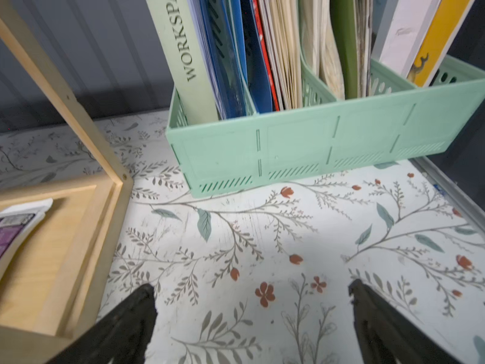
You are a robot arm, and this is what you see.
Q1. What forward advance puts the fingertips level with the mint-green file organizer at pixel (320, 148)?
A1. about 16.4cm

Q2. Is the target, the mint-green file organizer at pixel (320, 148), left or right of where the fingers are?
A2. right

